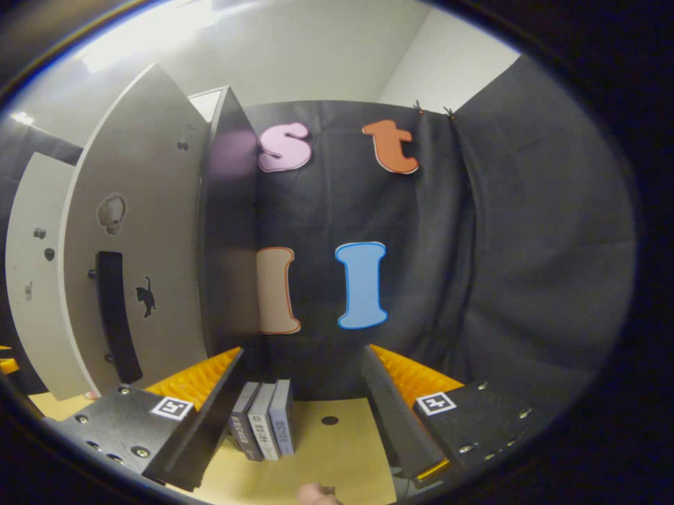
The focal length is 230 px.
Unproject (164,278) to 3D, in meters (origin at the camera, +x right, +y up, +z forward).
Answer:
(-0.234, -0.040, 0.241)

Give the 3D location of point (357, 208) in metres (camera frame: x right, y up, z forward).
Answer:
(0.065, 0.156, 0.696)

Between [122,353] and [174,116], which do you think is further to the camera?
[174,116]

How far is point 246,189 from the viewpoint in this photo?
0.575 meters

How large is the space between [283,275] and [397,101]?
5.464 feet

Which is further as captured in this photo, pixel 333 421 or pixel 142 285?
pixel 333 421

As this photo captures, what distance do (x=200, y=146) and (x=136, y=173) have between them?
19.4cm

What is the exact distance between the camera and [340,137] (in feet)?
2.309

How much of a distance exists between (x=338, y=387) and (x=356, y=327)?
282 mm

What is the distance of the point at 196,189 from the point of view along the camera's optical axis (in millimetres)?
328

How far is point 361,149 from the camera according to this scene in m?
0.708

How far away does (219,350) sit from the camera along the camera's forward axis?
13.38 inches

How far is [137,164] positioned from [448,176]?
2.912ft

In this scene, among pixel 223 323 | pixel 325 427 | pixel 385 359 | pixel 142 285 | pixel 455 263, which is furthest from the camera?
pixel 455 263

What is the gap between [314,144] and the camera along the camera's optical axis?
69.5 cm

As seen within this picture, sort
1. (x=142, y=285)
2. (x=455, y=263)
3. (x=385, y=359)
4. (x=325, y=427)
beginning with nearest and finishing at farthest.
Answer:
(x=385, y=359), (x=142, y=285), (x=325, y=427), (x=455, y=263)

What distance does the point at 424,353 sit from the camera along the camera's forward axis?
71.4cm

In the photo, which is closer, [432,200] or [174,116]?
[174,116]

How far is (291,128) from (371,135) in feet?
0.961

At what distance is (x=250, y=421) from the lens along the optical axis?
30.9 cm

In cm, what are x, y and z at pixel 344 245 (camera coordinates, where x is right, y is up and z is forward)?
(2.3, 2.5, 68.8)

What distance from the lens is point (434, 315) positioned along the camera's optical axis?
71.4cm

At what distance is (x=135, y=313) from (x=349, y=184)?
67.7 cm
